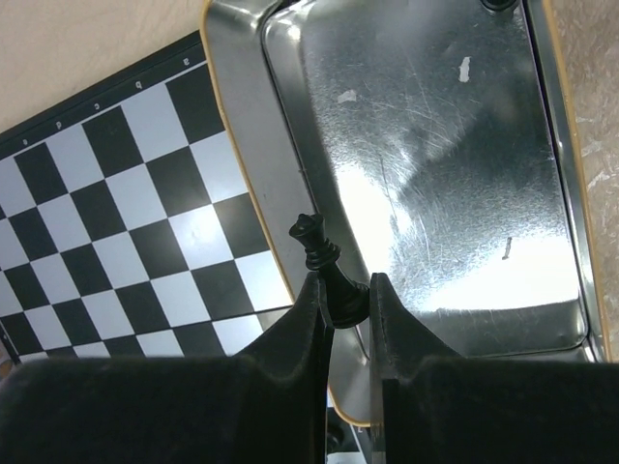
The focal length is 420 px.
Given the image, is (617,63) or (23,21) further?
(23,21)

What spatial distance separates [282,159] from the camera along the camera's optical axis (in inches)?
7.92

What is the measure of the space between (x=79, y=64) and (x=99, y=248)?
10.7cm

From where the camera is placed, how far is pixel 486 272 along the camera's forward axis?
190 millimetres

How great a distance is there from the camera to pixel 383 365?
0.225ft

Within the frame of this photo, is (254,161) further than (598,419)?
Yes

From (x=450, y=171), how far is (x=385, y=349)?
0.126m

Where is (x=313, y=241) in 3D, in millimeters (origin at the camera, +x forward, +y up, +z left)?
(134, -3, -2)

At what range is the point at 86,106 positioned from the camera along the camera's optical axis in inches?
9.41

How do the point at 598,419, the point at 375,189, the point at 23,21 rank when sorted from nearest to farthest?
the point at 598,419 < the point at 375,189 < the point at 23,21

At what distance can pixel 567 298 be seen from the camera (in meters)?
0.178

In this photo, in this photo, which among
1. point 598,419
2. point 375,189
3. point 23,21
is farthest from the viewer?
point 23,21

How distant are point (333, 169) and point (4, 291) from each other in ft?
0.866

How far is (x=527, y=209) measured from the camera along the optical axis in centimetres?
17.5

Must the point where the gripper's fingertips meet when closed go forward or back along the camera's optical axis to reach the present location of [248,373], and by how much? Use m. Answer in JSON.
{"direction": "back", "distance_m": 0.109}

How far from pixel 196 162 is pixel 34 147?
0.370 ft

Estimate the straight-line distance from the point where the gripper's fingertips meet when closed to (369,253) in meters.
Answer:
0.065

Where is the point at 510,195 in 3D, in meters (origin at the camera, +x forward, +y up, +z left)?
(0.176, 0.016, -0.088)

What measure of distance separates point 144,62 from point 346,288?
0.521 ft

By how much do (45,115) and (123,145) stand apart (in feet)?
0.182

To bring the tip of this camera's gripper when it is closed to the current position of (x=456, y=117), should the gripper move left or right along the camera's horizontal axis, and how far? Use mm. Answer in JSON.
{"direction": "right", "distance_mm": 49}

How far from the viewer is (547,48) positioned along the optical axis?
0.507 ft

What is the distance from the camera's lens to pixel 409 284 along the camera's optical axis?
0.207 m

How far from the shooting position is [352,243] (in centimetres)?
21.3

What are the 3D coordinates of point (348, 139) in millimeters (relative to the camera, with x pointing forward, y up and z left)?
(199, 44, -19)

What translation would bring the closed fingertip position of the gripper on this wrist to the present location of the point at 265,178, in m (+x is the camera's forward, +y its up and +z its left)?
(0.035, 0.041, 0.033)

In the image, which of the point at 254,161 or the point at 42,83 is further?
the point at 42,83
